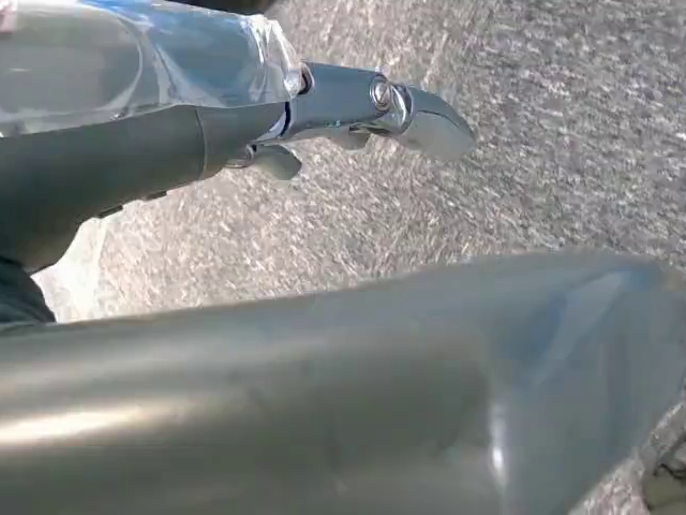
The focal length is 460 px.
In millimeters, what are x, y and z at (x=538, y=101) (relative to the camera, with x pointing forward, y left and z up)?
(209, -90, 72)

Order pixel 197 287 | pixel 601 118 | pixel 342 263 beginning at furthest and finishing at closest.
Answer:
pixel 197 287 → pixel 342 263 → pixel 601 118

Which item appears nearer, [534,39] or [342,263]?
[534,39]

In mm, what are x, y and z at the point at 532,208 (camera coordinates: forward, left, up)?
(212, -88, 23)

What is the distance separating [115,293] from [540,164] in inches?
19.04

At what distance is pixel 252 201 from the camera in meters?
0.362

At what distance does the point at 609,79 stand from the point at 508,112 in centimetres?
4.4

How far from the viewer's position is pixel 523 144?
21.4 cm

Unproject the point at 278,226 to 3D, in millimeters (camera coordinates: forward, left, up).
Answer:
(341, 47, 22)

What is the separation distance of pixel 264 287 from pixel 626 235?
244mm

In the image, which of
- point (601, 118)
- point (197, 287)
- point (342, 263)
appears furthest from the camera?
point (197, 287)

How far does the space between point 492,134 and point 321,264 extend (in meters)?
0.138

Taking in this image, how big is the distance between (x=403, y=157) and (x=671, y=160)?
0.128 meters

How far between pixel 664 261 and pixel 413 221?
120mm

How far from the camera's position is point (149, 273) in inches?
18.97

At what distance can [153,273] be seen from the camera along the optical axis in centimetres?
47.7

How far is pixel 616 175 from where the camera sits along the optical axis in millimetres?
190

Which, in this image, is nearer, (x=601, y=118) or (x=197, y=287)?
(x=601, y=118)

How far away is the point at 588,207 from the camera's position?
0.197m

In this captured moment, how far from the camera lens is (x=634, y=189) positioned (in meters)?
0.186

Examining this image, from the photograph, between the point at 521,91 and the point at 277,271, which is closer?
the point at 521,91

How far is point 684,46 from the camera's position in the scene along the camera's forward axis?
17.4 cm

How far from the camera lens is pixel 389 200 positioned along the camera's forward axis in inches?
10.54
